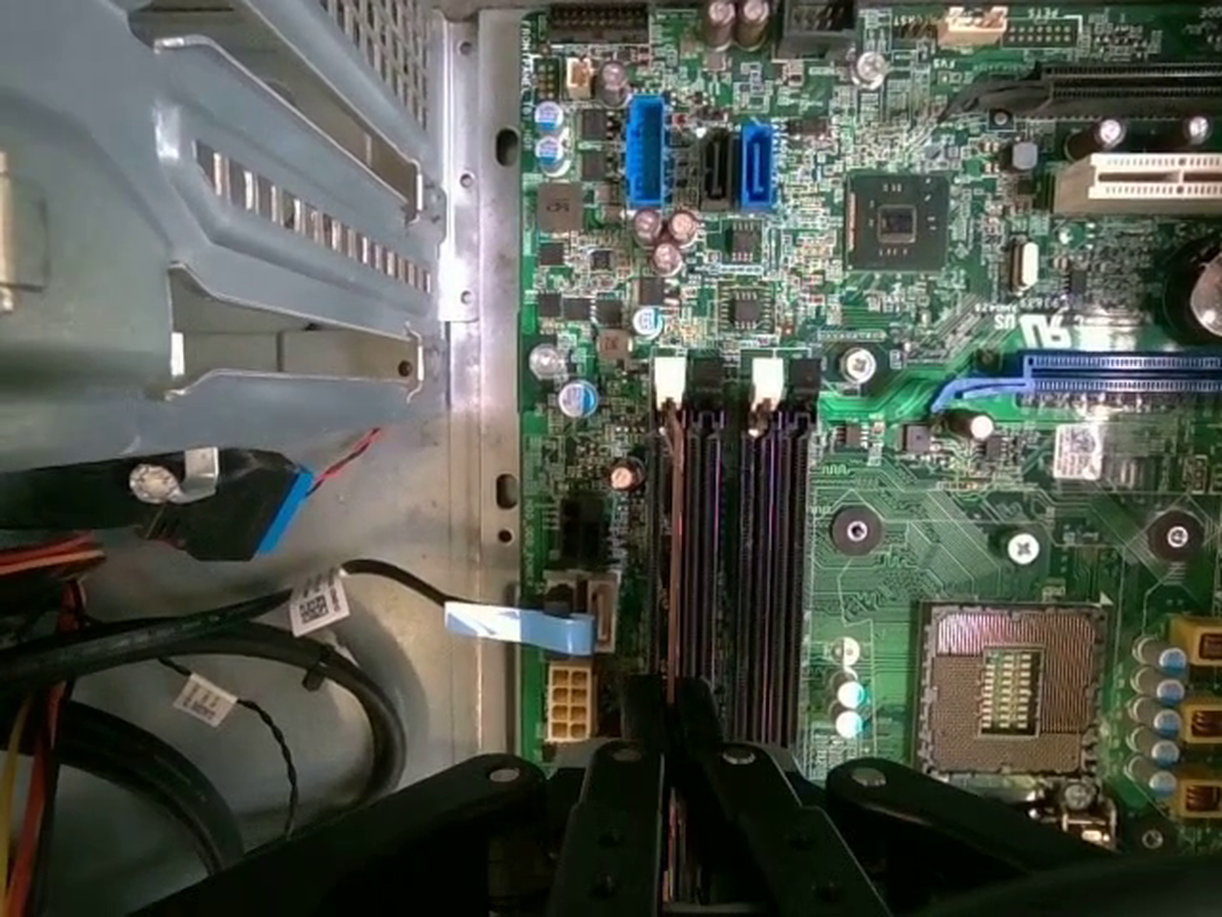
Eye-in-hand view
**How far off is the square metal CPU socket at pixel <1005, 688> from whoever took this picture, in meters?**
0.183 meters, roughly.

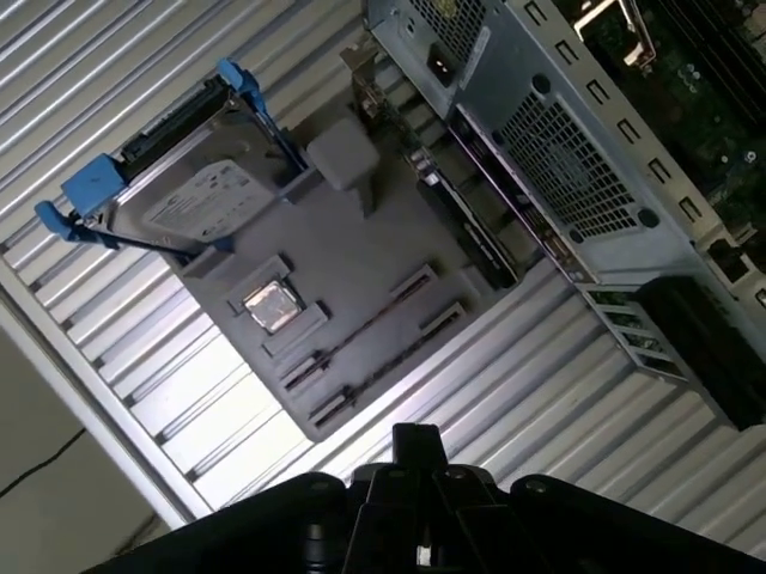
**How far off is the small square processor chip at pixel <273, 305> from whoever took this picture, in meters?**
0.363 meters, roughly.

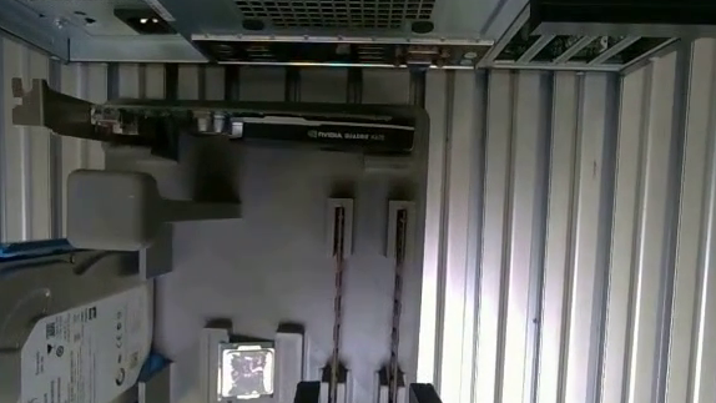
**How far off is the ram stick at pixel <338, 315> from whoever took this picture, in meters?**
0.309 meters, roughly.

